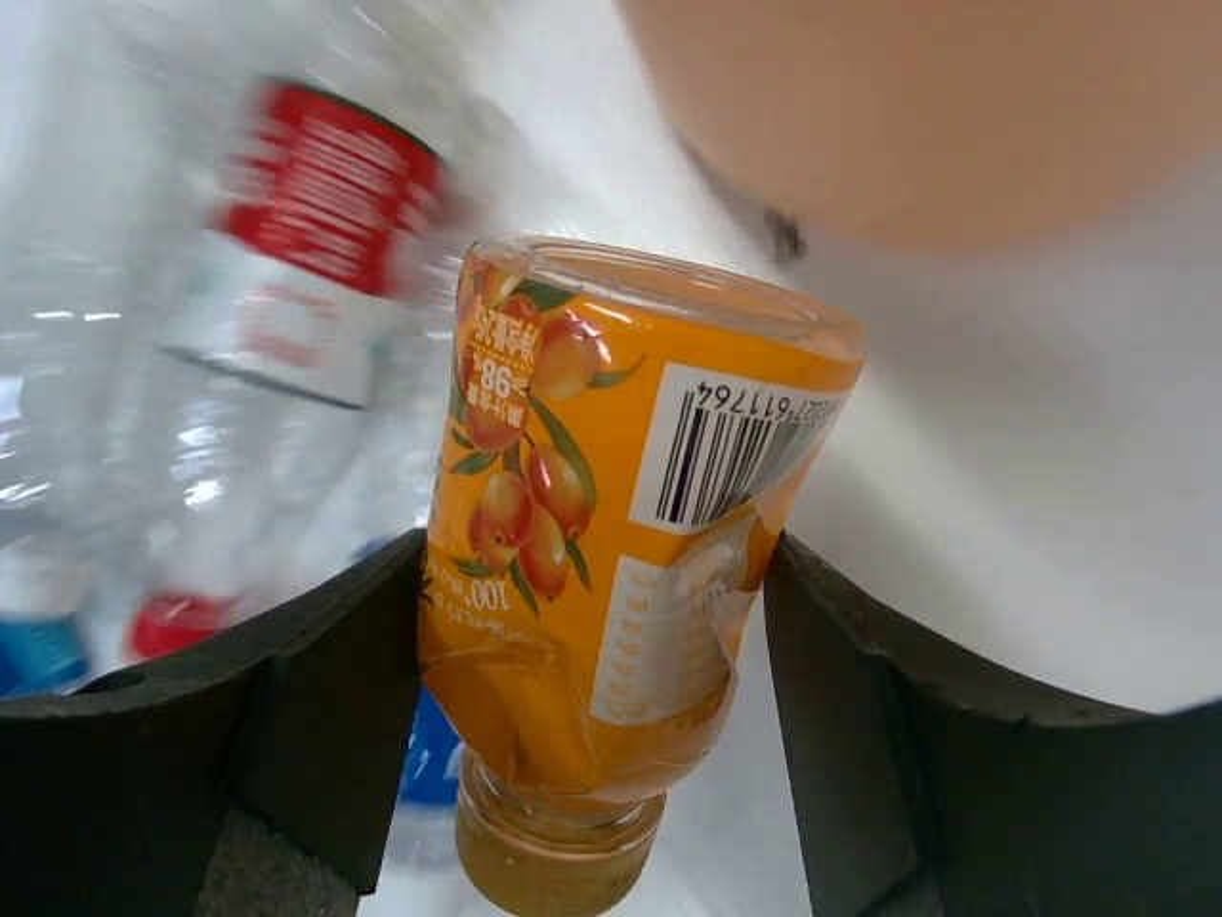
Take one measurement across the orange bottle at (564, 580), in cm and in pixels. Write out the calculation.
Real span: about 5.2 cm
Opposite edges: (424, 563), (752, 603)
Span in the image = sqrt((752 - 424)^2 + (603 - 563)^2) = 330 px
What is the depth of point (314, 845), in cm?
9.0
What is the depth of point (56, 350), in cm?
30.6
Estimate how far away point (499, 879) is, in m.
0.128
